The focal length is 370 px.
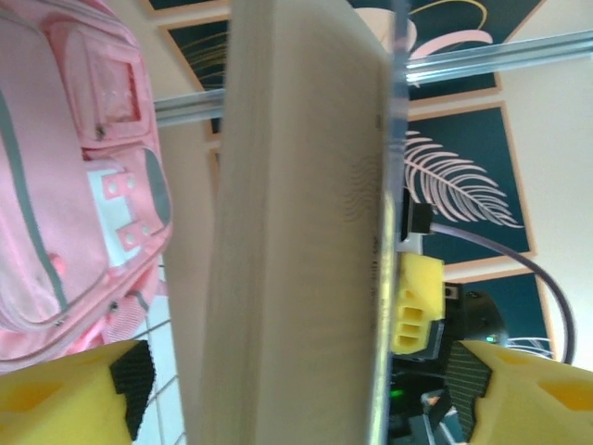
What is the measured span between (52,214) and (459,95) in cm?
76.7

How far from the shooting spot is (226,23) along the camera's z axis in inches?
21.58

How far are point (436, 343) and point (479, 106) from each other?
2.369 feet

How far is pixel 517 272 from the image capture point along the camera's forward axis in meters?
0.751

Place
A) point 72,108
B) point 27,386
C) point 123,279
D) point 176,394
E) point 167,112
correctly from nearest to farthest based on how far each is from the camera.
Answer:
point 27,386
point 72,108
point 123,279
point 176,394
point 167,112

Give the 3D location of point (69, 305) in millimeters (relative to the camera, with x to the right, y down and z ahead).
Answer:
(-187, 67, 301)

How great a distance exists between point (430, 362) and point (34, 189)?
0.311 metres

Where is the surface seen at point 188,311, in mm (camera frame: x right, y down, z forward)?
(-214, 174, 736)

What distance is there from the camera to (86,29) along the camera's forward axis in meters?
0.366

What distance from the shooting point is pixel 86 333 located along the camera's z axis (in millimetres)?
339

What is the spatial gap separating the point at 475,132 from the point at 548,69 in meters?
0.206

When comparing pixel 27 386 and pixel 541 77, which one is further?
pixel 541 77

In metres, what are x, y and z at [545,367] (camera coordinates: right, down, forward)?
(0.051, 0.029, 0.074)

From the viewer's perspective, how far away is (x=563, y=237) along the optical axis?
0.759 m

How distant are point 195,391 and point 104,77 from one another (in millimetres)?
578

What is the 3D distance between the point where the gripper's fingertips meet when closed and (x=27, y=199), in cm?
27.2

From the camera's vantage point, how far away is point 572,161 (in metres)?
0.764

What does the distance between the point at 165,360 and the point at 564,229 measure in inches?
32.60

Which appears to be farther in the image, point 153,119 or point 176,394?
point 176,394

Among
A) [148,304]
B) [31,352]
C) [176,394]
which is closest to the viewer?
[31,352]

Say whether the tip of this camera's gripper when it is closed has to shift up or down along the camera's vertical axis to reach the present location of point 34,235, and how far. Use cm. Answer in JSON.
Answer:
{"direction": "up", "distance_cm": 2.6}

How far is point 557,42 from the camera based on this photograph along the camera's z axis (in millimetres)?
748

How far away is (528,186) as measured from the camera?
29.95 inches

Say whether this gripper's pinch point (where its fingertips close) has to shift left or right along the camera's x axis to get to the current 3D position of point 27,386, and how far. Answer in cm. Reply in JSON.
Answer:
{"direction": "left", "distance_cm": 5.2}

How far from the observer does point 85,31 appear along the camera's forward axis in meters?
0.365

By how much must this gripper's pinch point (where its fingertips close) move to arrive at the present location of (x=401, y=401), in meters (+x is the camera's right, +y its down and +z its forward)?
(0.084, 0.108, 0.199)

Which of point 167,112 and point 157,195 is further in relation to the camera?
point 167,112
